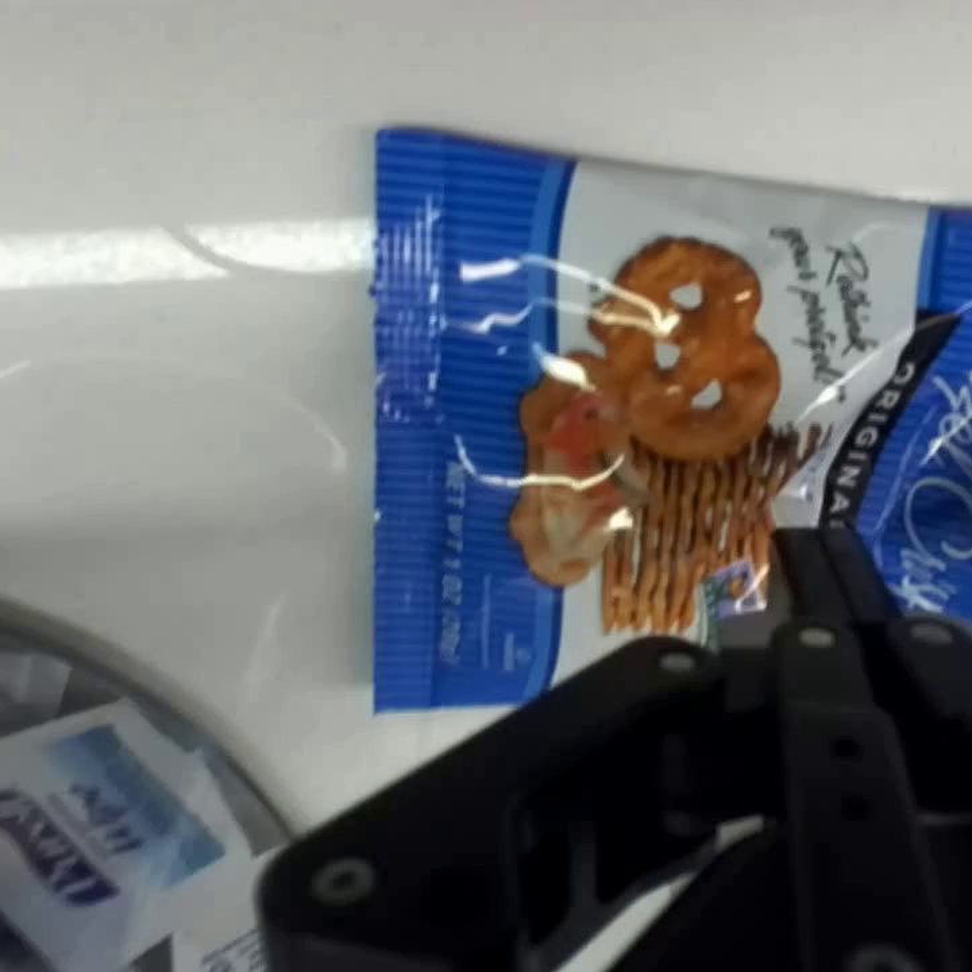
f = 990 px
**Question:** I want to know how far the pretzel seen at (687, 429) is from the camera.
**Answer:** Its depth is about 8.3 inches.

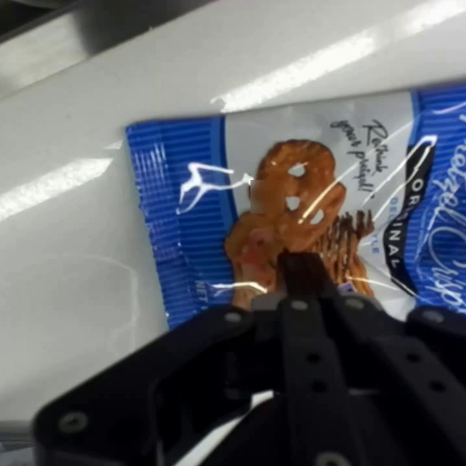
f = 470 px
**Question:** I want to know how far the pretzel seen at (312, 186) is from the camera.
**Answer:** Its depth is about 7.3 inches.

